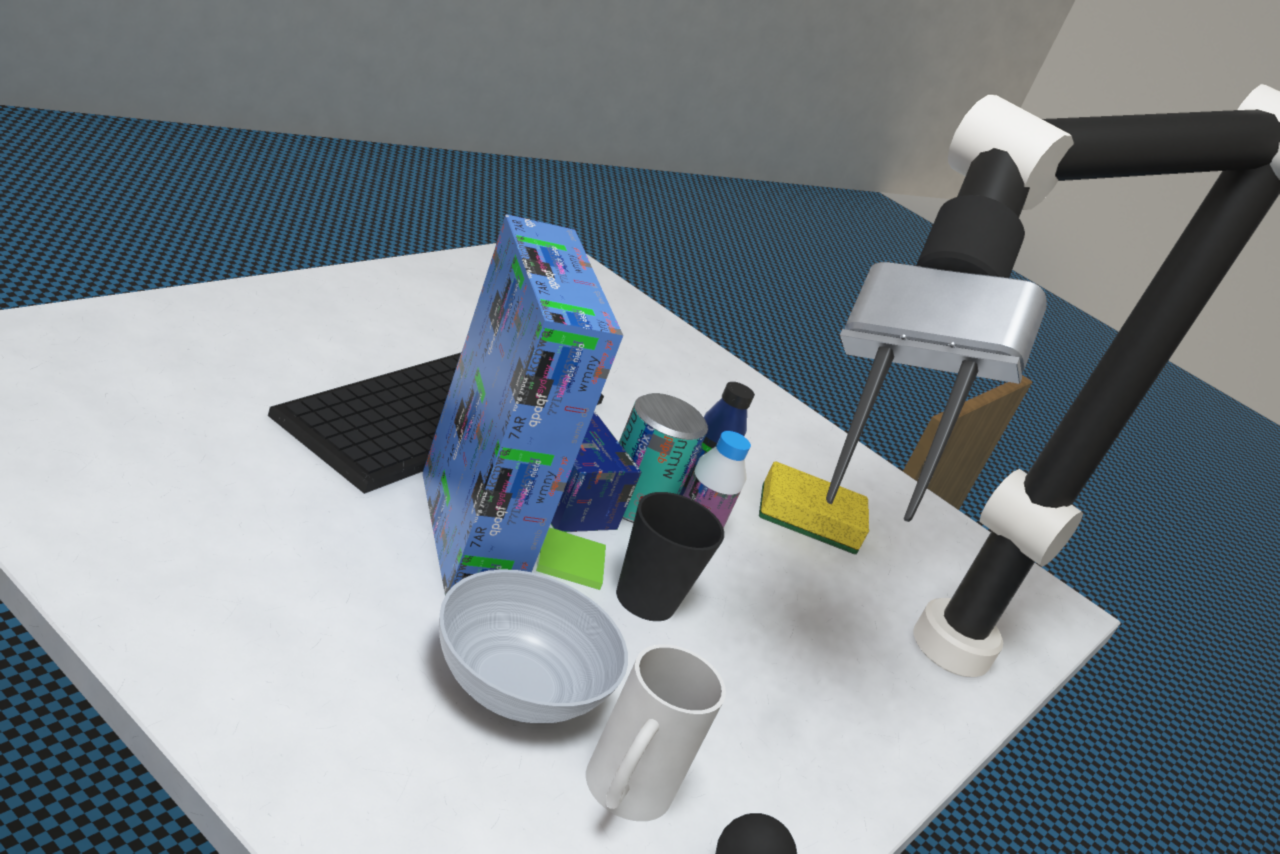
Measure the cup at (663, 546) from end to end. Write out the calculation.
Real span ≈ 11.1 cm
Endpoints: (624, 606), (694, 501)
Span in the image = sqrt((694 - 624)^2 + (606 - 501)^2) = 126 px
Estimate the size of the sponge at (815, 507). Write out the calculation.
Real span ≈ 11.7 cm
Endpoints: (762, 487), (868, 528)
Span in the image = sqrt((868 - 762)^2 + (528 - 487)^2) = 114 px
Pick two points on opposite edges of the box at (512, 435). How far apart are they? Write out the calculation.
Real span ≈ 29.1 cm
Endpoints: (467, 576), (577, 235)
Span in the image = sqrt((577 - 467)^2 + (576 - 235)^2) = 358 px
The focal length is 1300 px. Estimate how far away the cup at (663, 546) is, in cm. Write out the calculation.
Depth = focal length * real span / span in the image = 1300 * 11.1 / 126 = 114.5 cm
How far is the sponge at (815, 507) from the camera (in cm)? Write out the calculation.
Depth = focal length * real span / span in the image = 1300 * 11.7 / 114 = 133.4 cm
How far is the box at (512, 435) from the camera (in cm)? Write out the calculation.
Depth = focal length * real span / span in the image = 1300 * 29.1 / 358 = 105.7 cm
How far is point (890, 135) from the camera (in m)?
5.67
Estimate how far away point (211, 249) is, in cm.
327.9
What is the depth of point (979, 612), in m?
1.20
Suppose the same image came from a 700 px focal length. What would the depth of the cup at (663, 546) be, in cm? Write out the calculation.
Depth = focal length * real span / span in the image = 700 * 11.1 / 126 = 61.7 cm
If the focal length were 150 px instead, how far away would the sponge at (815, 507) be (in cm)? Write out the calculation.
Depth = focal length * real span / span in the image = 150 * 11.7 / 114 = 15.4 cm
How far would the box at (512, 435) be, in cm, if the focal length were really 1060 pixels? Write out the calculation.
Depth = focal length * real span / span in the image = 1060 * 29.1 / 358 = 86.2 cm
